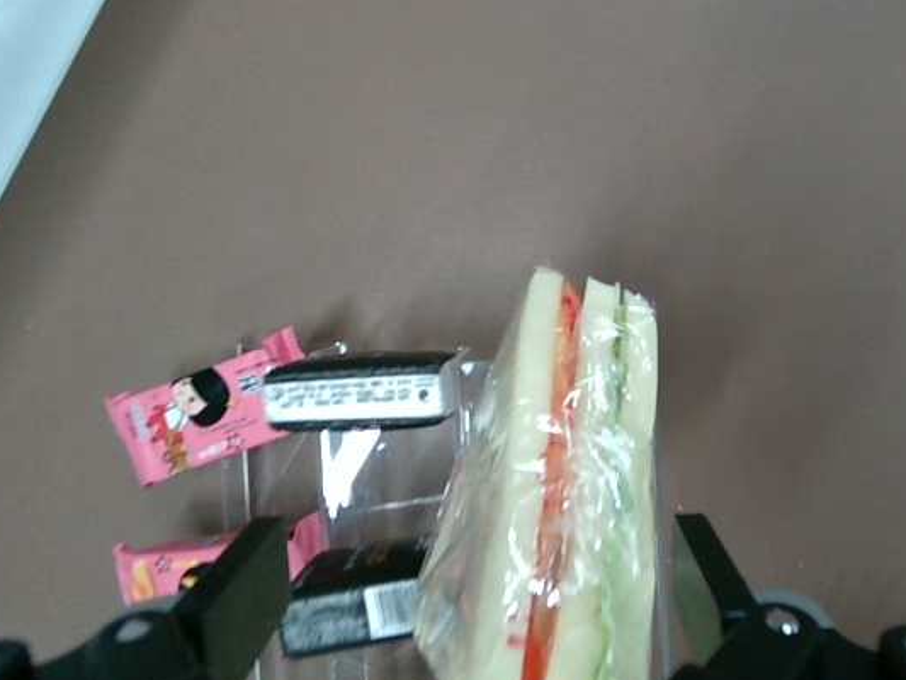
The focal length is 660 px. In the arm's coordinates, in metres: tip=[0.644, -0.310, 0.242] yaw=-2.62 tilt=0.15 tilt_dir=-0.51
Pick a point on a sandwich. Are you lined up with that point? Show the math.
Sandwich: at (554, 536)
Spot straight below the gripper: (498, 494)
Offset right in the image: about 0.016 m
Offset up in the image: about -0.010 m
Image right, in the arm's axes = (cos(yaw), sin(yaw)) = (cos(-2.62), sin(-2.62)) = (-0.867, -0.498)
Image up, in the arm's axes = (-sin(yaw), cos(yaw)) = (0.498, -0.867)
Move = offset right * image right + offset up * image up = 0.016 * (-0.867, -0.498) + (-0.010) * (0.498, -0.867) = (-0.019, 0.001) m
New position = tip + move = (0.644, -0.310) + (-0.019, 0.001) = (0.625, -0.309) m
Distance to move = sqrt((-0.019)^2 + 0.001^2) = 0.019 m
Lined up (within 0.02 m)? 0.019 < 0.02, so yes
